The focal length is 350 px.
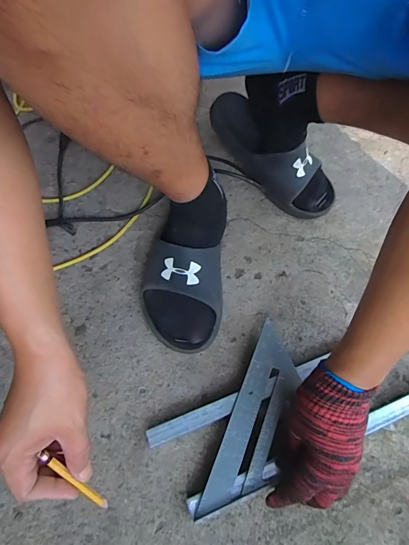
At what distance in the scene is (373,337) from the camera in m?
0.314

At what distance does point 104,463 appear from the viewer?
16.45 inches

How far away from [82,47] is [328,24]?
0.282m

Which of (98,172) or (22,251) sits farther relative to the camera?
(98,172)

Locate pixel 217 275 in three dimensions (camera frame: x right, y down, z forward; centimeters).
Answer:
(1.8, 0.5, 49.1)

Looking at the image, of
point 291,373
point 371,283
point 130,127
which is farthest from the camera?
point 291,373

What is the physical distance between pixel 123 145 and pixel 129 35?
0.093 meters

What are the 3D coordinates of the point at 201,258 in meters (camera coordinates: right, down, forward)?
(-0.004, -0.018, 0.478)

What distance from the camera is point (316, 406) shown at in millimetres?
351

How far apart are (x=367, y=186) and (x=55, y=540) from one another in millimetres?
697

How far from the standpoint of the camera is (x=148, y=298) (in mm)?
496

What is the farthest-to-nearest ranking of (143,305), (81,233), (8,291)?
(81,233)
(143,305)
(8,291)

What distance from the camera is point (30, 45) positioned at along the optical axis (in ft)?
0.553

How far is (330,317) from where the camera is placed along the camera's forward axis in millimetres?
521

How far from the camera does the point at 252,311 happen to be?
52.0cm

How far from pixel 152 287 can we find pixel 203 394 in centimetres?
15.8

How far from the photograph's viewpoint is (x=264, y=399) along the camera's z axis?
1.432ft

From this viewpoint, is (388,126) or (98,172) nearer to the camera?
(388,126)

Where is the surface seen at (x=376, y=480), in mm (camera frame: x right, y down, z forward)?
(203, 245, 416)

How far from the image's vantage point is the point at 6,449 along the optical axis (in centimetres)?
28.3

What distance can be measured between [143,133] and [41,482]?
0.311 m

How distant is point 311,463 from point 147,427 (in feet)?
0.660

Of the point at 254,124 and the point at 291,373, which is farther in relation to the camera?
the point at 254,124
